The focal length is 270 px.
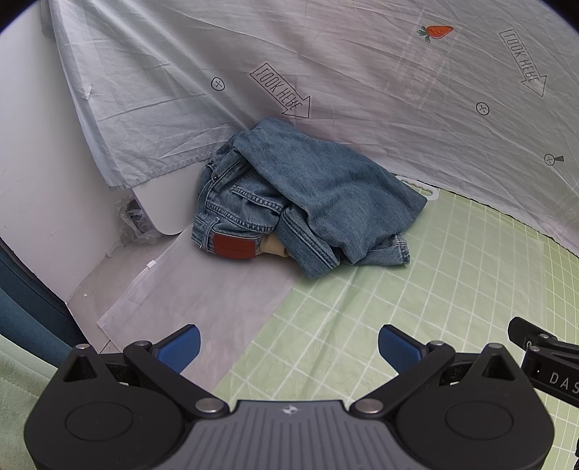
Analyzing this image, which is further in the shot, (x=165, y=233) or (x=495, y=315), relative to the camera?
(x=165, y=233)

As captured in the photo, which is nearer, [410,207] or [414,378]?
[414,378]

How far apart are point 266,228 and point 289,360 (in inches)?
6.67

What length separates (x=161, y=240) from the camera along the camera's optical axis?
1.412ft

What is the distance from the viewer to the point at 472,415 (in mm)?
47

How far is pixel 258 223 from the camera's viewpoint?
0.349 metres

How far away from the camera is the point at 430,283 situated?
1.158ft

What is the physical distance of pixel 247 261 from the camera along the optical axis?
0.393m

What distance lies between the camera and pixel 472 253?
381mm

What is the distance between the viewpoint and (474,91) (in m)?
0.344

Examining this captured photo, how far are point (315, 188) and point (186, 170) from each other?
214mm

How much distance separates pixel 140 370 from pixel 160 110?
1.273 ft

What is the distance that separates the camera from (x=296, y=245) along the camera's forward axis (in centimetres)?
34.8

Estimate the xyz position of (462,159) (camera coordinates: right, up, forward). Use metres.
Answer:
(0.359, 0.213, 0.448)

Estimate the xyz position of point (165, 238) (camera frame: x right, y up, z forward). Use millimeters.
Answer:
(-214, 43, 435)

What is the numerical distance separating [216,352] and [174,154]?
300 mm

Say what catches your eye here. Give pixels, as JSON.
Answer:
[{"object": "clear plastic bag", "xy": [202, 300]}]
